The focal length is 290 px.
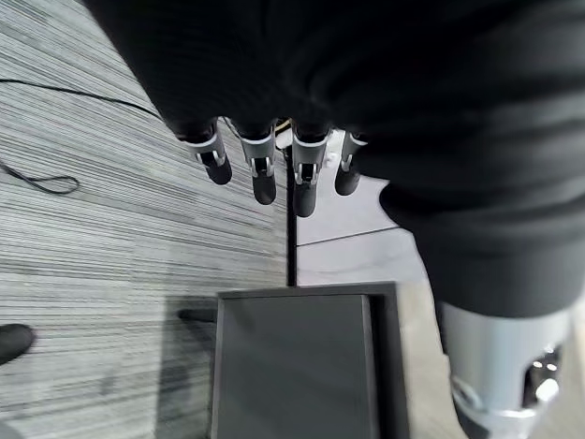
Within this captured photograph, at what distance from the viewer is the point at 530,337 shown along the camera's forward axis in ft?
0.214

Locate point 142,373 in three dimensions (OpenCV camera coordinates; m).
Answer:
(-0.344, 0.356, 0.662)

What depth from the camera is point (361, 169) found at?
0.241ft

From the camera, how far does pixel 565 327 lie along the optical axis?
0.212 ft

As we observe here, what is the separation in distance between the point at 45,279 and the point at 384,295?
0.627 meters

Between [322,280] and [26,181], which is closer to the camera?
[26,181]

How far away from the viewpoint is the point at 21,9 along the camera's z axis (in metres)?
0.614

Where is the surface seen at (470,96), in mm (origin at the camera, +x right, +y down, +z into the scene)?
(28, -19, 47)

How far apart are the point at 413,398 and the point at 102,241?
66.3cm

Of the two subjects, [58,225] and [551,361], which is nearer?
[551,361]

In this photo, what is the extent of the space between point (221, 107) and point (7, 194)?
69.1cm

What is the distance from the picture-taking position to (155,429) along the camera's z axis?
2.163 feet

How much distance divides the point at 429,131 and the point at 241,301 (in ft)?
1.735

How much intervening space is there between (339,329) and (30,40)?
0.816 m

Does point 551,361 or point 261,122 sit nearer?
point 551,361

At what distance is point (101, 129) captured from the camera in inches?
27.19

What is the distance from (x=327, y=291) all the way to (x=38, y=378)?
0.565m

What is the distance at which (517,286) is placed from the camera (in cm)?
6.1

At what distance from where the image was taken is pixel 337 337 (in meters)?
0.387

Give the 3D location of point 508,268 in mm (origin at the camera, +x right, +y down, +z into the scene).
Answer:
(45, 10, 60)

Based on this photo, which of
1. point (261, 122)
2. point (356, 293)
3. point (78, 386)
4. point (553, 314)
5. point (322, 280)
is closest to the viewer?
point (553, 314)

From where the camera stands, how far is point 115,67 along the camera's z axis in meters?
0.736

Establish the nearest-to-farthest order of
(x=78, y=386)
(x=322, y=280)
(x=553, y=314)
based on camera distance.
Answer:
1. (x=553, y=314)
2. (x=78, y=386)
3. (x=322, y=280)
